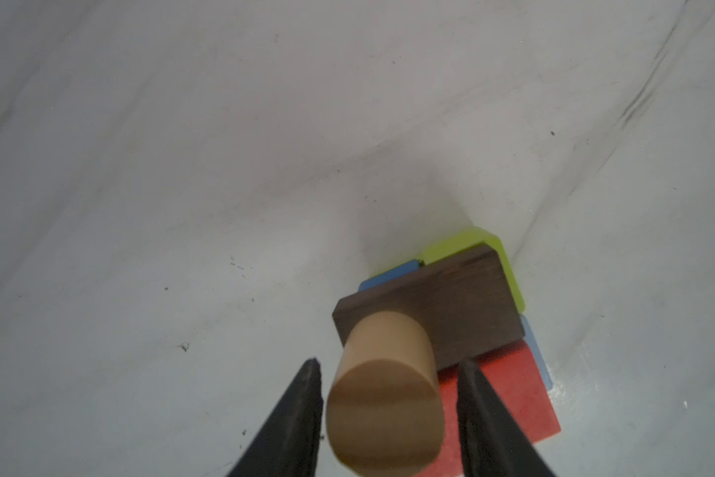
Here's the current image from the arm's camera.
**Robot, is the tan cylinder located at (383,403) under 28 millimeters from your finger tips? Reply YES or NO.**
YES

